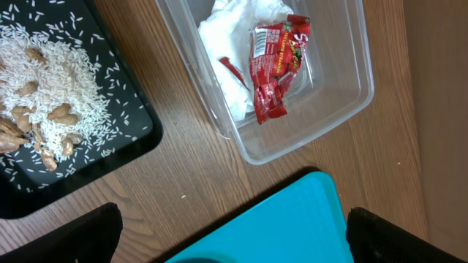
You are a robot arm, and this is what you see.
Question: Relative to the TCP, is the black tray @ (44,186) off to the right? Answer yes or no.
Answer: no

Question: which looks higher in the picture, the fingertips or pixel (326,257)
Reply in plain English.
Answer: In the picture, the fingertips appear higher than pixel (326,257).

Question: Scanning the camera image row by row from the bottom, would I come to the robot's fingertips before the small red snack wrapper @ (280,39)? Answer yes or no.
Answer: Yes.

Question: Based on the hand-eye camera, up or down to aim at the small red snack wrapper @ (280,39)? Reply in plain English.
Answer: Shift up, then it points at the small red snack wrapper @ (280,39).

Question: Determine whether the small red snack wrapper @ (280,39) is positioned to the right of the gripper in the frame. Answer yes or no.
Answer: yes

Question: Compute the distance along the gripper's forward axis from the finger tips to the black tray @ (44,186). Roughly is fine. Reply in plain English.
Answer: I'd say 15 centimeters.

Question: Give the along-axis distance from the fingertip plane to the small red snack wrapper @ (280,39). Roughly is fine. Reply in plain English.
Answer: Approximately 22 centimeters.

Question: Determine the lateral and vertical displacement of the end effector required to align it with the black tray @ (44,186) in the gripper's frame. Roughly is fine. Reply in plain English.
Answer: In the gripper frame, pointing the fingers straight at the black tray @ (44,186) calls for a shift of 22 centimeters left and 11 centimeters down.

